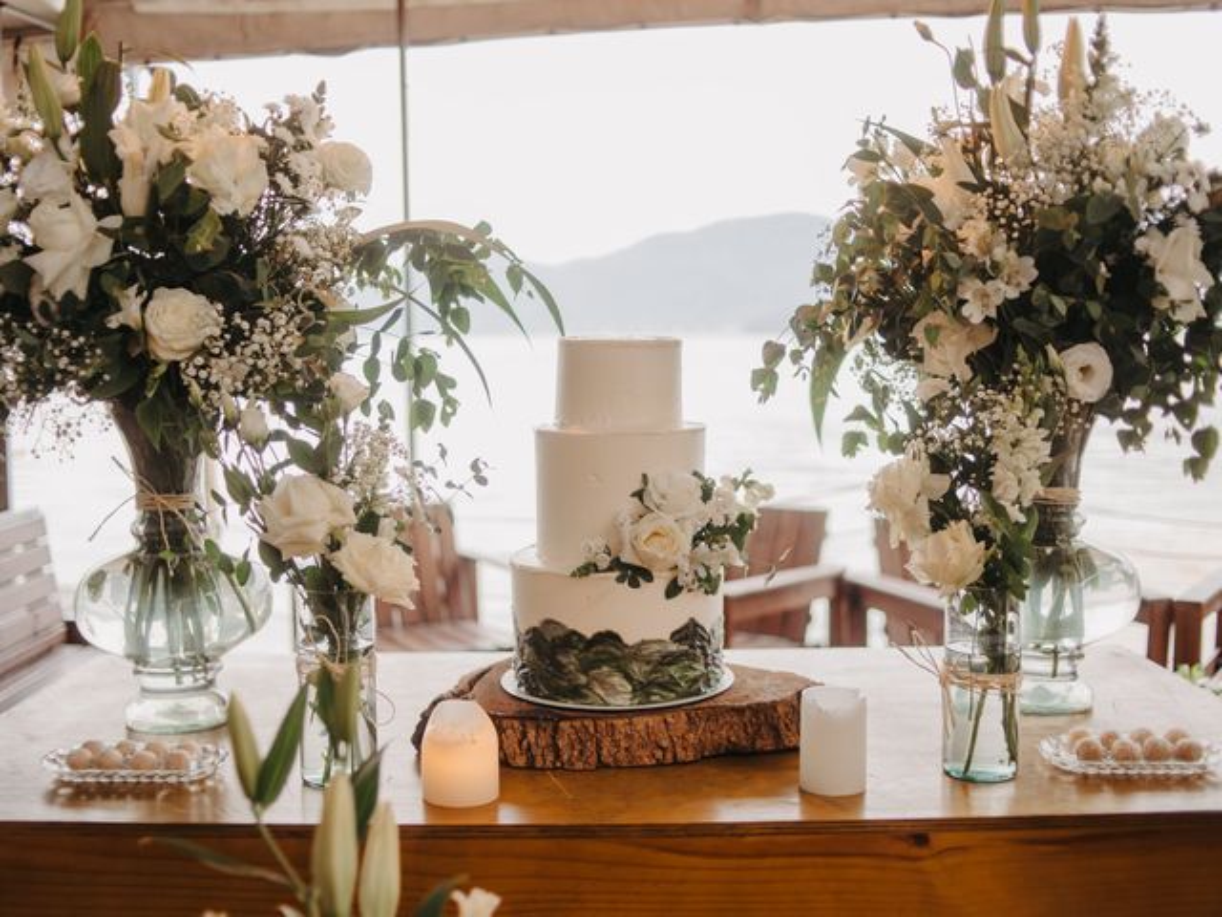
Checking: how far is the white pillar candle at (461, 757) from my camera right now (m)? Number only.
1.93
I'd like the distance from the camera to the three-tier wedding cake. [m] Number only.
2.08
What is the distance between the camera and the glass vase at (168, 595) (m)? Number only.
2.10
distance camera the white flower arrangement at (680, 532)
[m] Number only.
2.03
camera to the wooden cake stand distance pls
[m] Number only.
2.04
